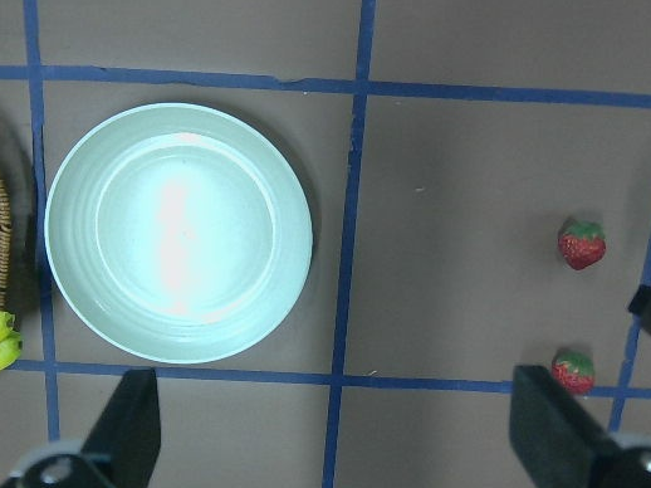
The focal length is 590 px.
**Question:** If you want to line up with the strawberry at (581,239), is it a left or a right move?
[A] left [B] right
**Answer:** [B] right

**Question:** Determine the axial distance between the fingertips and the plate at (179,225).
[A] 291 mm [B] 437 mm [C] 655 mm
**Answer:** [A] 291 mm

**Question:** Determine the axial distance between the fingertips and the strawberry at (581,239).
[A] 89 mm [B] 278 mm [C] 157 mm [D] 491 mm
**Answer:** [B] 278 mm

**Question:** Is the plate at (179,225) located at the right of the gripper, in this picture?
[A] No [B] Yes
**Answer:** [A] No

